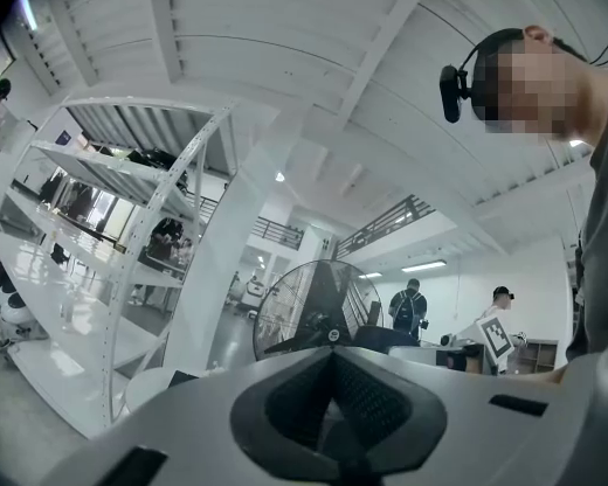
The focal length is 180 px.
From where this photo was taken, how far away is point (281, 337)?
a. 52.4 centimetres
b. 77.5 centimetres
b
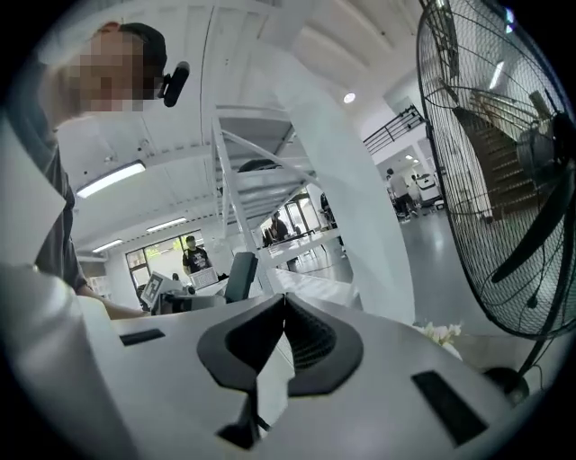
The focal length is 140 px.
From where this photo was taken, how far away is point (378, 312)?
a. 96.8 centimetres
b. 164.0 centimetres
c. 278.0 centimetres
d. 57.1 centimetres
d
